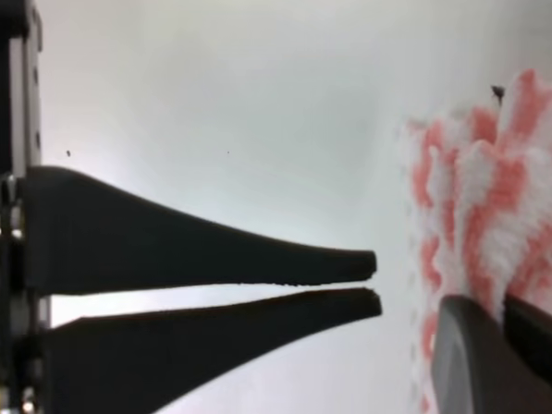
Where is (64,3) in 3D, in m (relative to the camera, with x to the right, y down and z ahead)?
(-0.088, -0.085, 0.237)

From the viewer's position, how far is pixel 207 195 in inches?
7.98

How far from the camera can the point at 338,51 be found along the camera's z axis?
0.170 m

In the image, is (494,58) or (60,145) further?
(60,145)

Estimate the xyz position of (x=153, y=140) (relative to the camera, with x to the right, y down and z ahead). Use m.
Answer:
(-0.047, -0.026, 0.216)

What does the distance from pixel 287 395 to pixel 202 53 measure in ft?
0.401

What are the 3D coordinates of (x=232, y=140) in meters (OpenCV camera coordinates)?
(-0.015, -0.023, 0.195)

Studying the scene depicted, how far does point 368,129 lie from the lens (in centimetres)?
16.7

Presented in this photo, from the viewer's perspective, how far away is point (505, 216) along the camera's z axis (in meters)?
0.127

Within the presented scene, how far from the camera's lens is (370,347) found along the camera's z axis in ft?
0.563

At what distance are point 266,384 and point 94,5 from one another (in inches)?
6.38

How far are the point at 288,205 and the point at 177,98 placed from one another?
61 mm

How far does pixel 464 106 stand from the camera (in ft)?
0.494

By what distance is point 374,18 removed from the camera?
16.3 centimetres

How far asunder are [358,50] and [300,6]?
0.96 inches

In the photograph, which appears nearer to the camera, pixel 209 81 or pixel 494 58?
pixel 494 58

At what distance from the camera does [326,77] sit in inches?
6.81

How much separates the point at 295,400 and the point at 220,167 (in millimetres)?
84

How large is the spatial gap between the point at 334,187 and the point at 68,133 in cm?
13.0

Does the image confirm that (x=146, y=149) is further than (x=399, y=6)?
Yes

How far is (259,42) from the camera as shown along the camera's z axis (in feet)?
0.609
